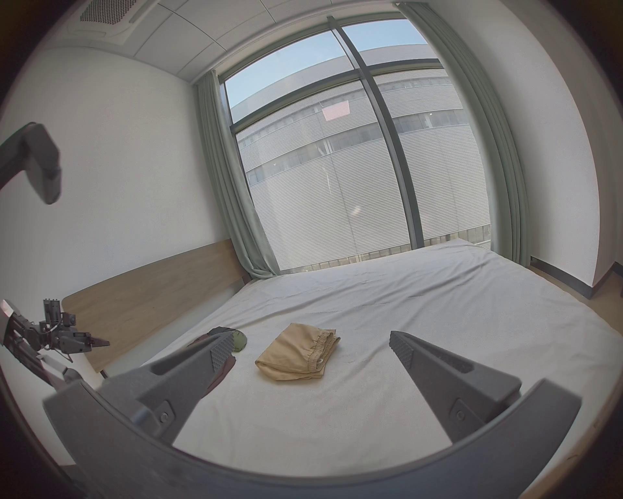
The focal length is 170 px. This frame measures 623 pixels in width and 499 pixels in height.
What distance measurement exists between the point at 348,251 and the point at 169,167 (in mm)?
1749

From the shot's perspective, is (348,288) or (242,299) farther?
(242,299)

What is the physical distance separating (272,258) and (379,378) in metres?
1.408

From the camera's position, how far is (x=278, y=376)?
44.3cm

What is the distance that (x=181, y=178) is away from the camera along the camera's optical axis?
118.3cm

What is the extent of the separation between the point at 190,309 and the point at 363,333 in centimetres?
113.5

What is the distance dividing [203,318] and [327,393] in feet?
3.721

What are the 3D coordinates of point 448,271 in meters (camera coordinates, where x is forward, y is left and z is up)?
(0.733, -0.731, -0.114)

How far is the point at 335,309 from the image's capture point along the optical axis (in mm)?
774

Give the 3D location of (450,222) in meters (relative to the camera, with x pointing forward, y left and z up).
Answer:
(1.118, -1.134, 0.220)

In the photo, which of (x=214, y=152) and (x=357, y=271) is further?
(x=214, y=152)

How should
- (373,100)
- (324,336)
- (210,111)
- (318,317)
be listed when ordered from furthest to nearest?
(210,111) > (373,100) > (318,317) > (324,336)

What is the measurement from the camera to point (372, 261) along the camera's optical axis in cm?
126.5

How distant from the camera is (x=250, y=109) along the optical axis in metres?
1.420

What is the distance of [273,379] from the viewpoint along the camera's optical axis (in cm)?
45.2

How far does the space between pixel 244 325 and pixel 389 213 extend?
135.8cm

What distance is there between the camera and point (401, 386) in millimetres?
311

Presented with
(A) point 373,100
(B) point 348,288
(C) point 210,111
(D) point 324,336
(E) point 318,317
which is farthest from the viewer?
(C) point 210,111

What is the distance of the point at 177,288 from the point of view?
3.095 ft

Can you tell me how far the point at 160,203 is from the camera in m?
0.982

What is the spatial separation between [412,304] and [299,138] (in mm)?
1569

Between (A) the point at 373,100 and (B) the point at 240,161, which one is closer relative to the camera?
(A) the point at 373,100

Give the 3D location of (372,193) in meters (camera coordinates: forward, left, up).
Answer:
(1.350, -0.523, 0.483)
